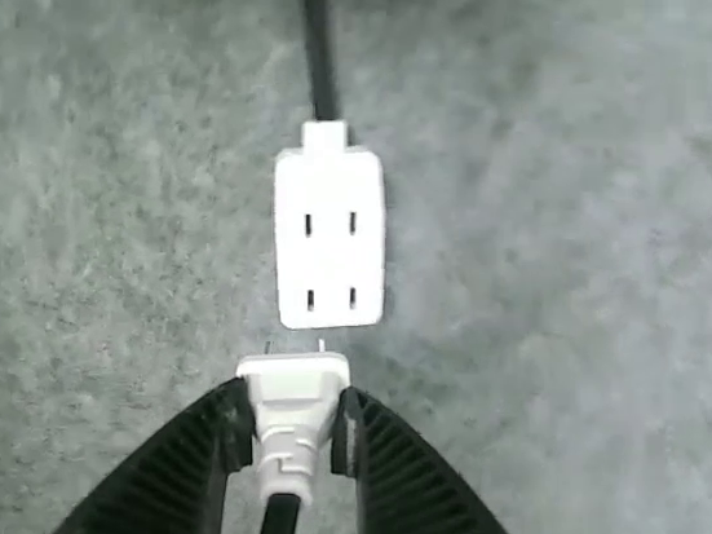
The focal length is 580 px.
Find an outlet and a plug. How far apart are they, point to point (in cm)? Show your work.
Outlet: at (330, 238), depth ≈ 15.1 cm
Plug: at (291, 383), depth ≈ 13.1 cm
Gap in the image plane ≈ 3.6 cm
Depth gap = 15.1 − 13.1 = 2.0 cm
Distance = √(gap in the image plane² + depth gap²) = √(3.6² + 2.0²) = 4.1 cm
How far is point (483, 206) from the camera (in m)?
0.169
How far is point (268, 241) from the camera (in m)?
0.171
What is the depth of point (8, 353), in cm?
18.2
